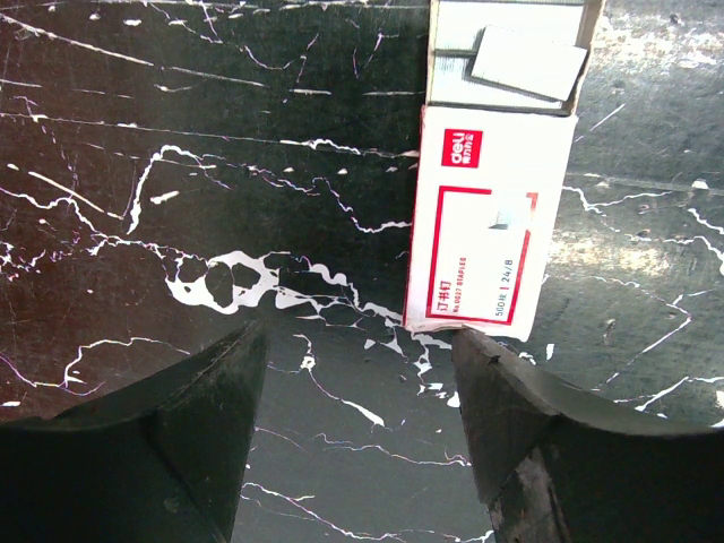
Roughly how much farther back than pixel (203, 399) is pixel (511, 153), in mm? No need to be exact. About 23 mm.
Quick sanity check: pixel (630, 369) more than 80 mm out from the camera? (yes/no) Yes.
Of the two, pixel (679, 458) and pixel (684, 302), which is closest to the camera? Pixel (679, 458).
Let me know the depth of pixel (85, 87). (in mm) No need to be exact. About 138 mm.
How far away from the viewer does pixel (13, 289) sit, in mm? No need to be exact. About 176 mm.
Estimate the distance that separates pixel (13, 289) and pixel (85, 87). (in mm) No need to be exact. About 92 mm.
